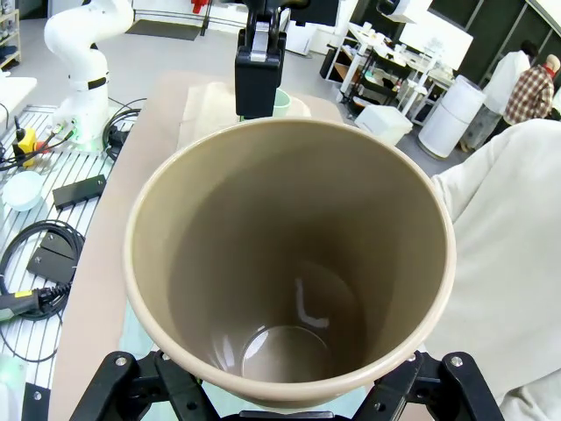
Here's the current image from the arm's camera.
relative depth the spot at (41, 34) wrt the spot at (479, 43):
-1.17 metres
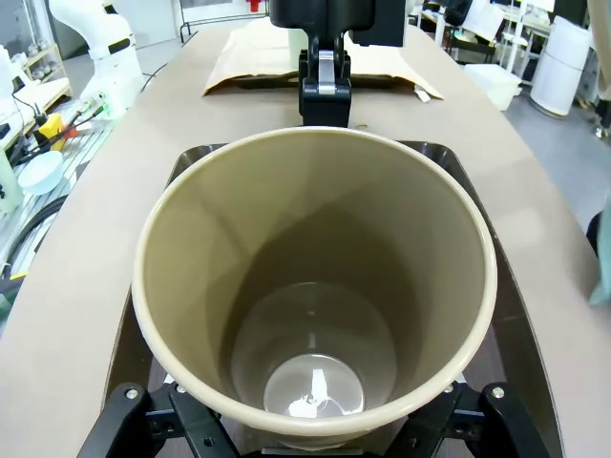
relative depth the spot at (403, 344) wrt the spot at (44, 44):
-2.00 metres
